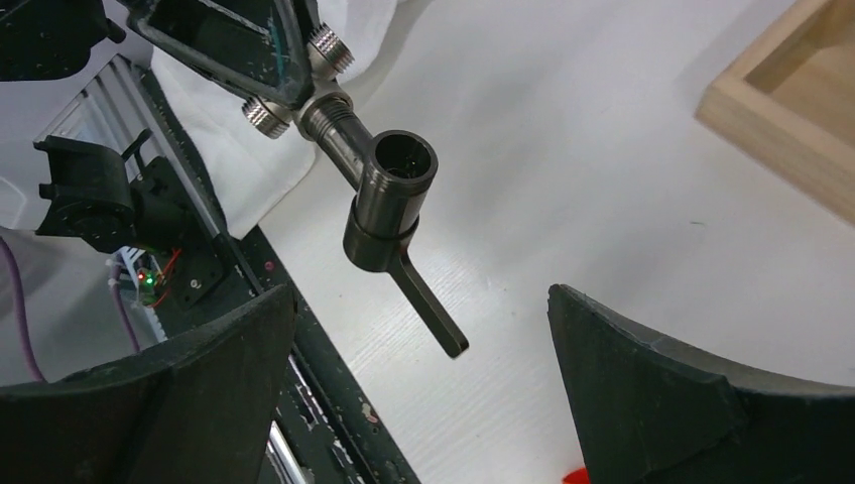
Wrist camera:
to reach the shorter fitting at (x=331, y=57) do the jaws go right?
no
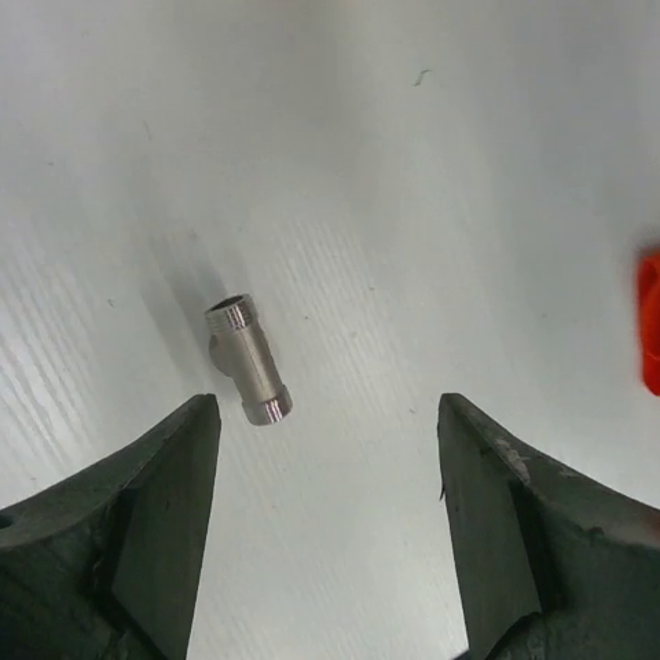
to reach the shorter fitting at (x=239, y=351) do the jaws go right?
no
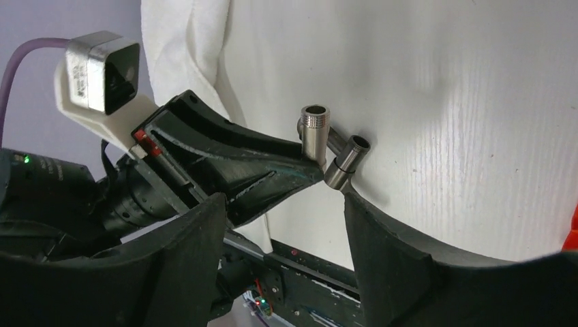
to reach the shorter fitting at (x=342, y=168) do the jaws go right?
yes
